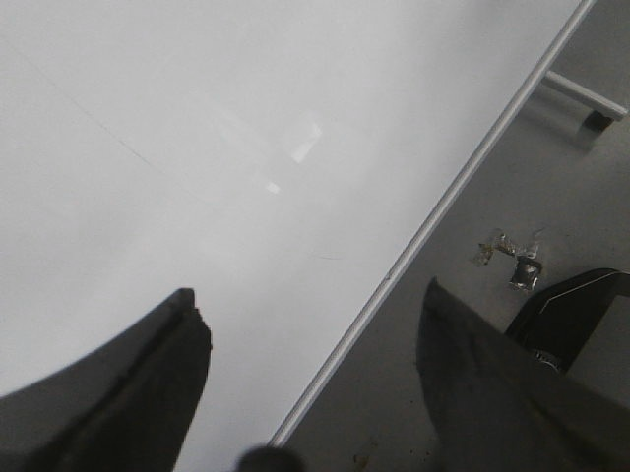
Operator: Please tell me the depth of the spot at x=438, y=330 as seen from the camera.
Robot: It's 102mm away.
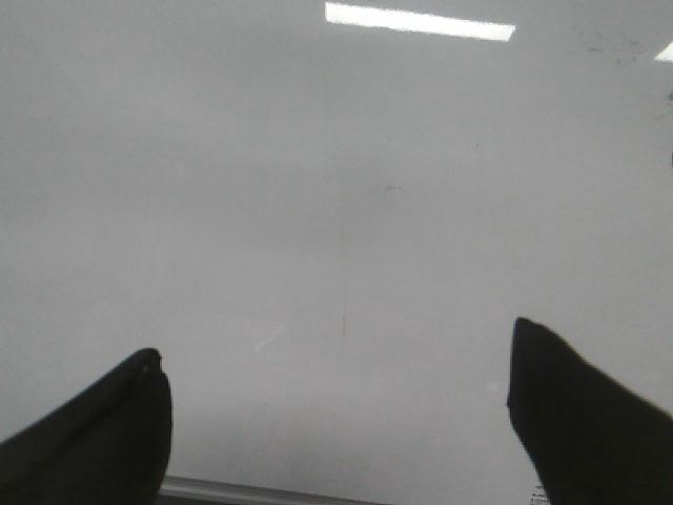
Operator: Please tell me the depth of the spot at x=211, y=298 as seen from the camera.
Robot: It's 348mm away.
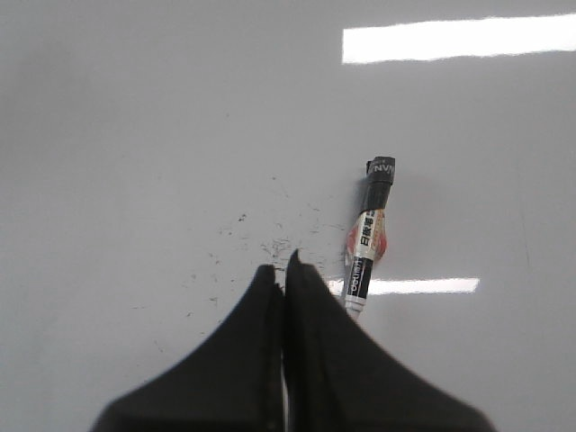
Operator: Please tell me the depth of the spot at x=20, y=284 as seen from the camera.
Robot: It's 346mm away.
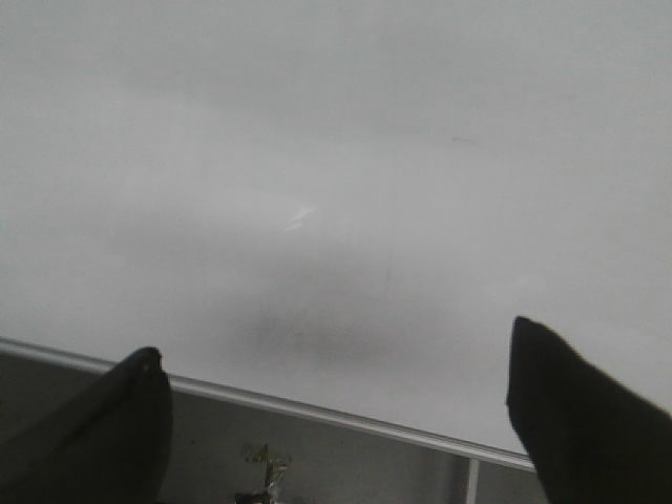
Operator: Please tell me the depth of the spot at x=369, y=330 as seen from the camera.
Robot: It's 353mm away.
